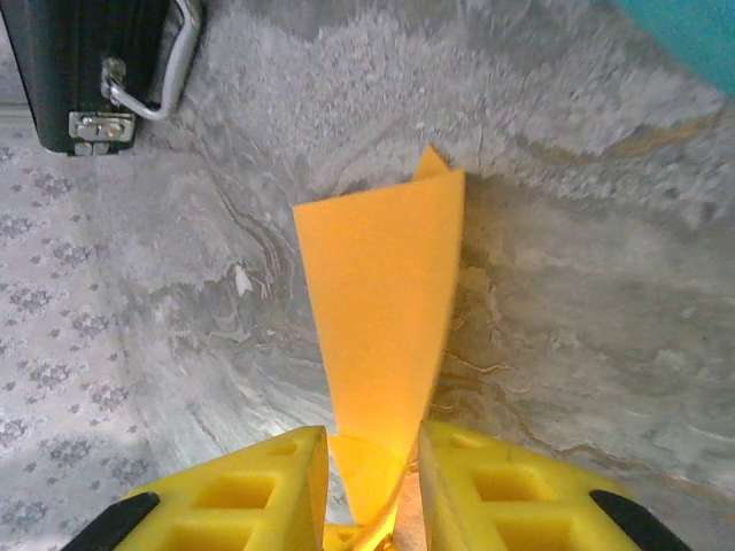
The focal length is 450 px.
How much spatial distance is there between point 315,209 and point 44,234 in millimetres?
693

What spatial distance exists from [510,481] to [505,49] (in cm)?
9.3

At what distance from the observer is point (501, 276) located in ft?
0.392

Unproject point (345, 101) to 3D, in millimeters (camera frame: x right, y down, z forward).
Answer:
(-8, -60, 154)

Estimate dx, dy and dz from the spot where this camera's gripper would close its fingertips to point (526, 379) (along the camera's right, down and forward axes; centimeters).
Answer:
(4.1, -0.8, 2.7)

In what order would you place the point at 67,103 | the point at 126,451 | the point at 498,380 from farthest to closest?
the point at 126,451
the point at 67,103
the point at 498,380

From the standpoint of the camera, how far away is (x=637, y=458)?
10.1 cm

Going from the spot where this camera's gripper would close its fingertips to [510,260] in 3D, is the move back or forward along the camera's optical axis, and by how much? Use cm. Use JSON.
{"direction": "forward", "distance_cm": 2.3}

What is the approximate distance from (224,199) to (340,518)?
181mm

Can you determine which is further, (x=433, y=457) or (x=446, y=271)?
(x=446, y=271)

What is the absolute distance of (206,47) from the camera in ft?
0.757

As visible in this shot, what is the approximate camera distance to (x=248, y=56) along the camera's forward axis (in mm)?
199

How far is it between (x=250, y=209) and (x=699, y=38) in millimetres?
199

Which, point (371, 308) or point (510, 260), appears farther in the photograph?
point (371, 308)

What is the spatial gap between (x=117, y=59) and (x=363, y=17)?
205 mm

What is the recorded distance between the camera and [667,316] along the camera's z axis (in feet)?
0.296

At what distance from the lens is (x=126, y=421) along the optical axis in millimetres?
687

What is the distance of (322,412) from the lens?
21.6 cm

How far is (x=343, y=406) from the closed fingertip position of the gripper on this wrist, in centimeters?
10.1

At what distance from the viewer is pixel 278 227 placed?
8.30 inches

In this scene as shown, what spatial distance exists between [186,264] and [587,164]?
0.989 feet

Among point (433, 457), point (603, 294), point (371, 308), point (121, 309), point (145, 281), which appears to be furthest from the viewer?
point (121, 309)

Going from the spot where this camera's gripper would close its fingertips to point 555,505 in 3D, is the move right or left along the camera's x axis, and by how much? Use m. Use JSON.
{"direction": "right", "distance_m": 0.024}

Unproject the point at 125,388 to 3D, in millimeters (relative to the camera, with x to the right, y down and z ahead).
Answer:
(-381, 177, 698)

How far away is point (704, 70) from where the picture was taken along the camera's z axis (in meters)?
0.063

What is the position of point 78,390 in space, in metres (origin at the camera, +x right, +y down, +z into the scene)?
(-0.432, 0.171, 0.660)

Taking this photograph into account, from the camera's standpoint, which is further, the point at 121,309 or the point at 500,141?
the point at 121,309
